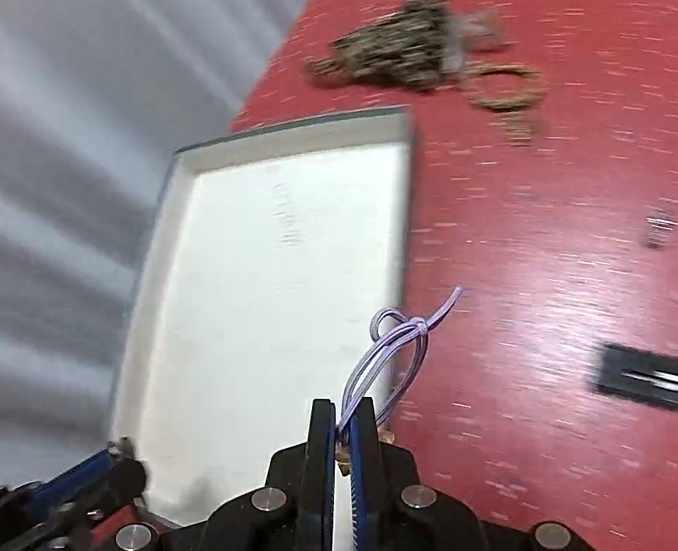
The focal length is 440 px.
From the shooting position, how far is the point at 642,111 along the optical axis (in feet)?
0.799

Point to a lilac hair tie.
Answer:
(388,351)

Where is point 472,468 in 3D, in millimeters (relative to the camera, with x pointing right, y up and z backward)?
(74, -105, -216)

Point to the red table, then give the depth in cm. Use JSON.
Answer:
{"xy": [596, 138], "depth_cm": 25.2}

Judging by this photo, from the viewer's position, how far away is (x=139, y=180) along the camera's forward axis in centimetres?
52.1

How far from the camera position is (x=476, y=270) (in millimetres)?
255

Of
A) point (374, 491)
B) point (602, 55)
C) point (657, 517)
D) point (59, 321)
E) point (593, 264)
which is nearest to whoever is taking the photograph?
point (374, 491)

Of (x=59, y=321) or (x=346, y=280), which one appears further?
(x=59, y=321)

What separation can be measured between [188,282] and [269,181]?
0.344ft

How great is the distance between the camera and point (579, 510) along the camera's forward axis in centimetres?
18.3

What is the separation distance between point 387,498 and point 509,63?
336 millimetres

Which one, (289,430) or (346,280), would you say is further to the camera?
(346,280)

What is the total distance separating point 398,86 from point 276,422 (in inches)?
10.75

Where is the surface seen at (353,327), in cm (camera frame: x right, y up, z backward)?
(0.9, -3.2, -27.0)

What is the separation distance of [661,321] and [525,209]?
0.361 feet

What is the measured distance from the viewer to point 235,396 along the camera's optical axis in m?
0.285

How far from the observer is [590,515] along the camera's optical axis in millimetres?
179

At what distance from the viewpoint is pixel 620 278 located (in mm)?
218

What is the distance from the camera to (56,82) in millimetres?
385
